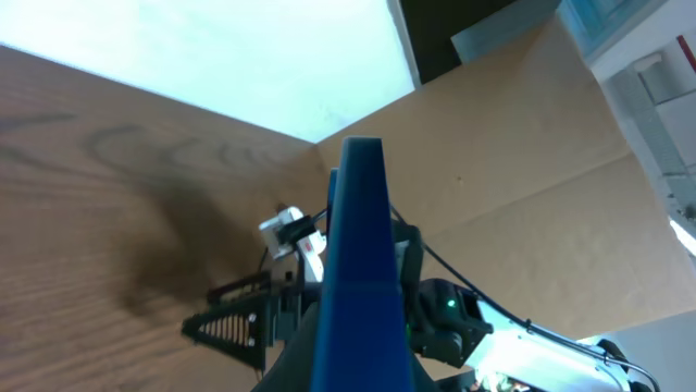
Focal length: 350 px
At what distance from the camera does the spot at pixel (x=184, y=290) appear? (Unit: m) 0.416 m
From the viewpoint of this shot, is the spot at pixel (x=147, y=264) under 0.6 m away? yes
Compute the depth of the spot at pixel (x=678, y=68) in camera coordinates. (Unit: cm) 244.7 cm
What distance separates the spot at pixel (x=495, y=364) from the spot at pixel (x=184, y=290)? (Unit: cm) 35.5 cm
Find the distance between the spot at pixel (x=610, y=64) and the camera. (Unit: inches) 94.0 in
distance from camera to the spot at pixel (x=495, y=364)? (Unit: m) 0.359 m
